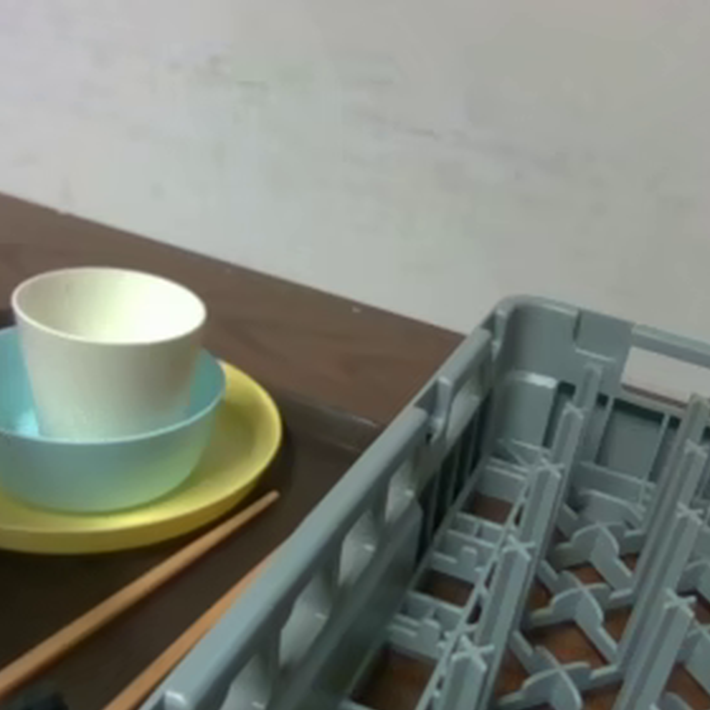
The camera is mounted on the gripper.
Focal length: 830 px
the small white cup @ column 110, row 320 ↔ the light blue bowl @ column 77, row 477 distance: 7.4 centimeters
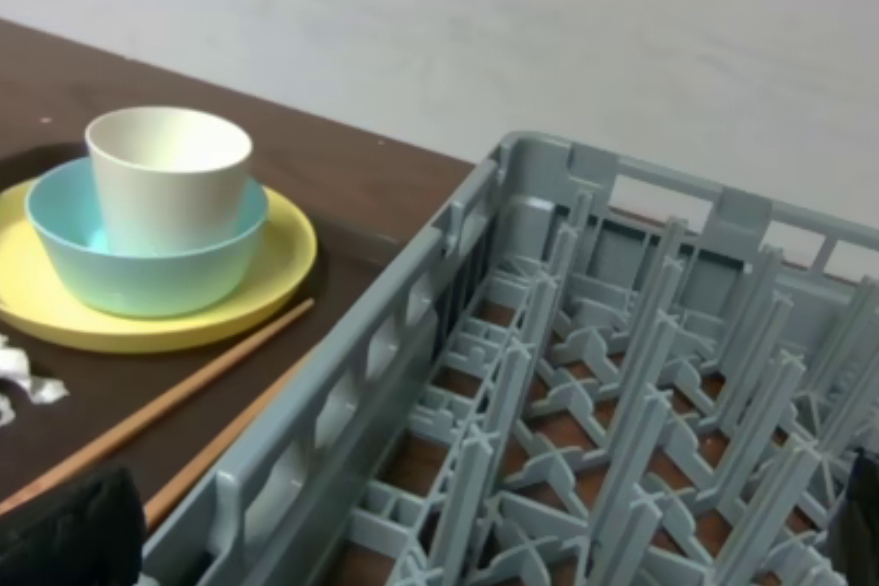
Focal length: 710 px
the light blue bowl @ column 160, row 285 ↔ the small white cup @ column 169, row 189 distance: 5.0 centimeters
